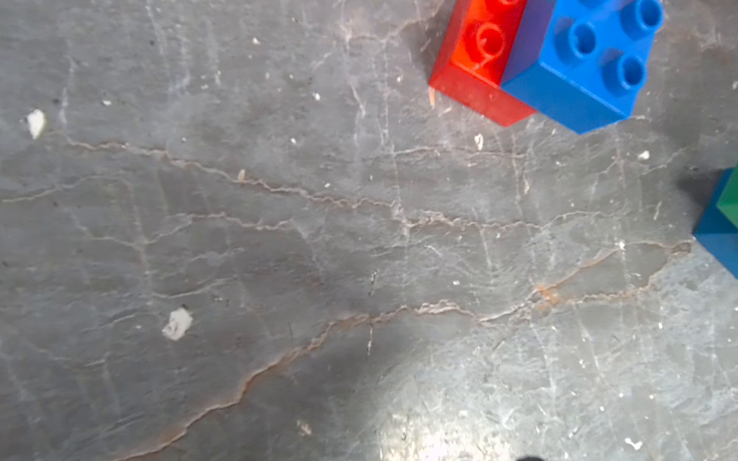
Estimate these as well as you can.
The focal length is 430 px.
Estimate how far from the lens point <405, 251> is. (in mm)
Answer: I'd estimate 136 mm.
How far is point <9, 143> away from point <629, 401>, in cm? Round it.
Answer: Just about 21 cm.
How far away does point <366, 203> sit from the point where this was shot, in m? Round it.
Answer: It's roughly 0.13 m from the lens.
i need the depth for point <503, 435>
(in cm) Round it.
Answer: It's roughly 14 cm from the lens.
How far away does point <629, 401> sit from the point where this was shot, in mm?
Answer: About 155 mm.
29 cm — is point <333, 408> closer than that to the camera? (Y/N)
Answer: Y.
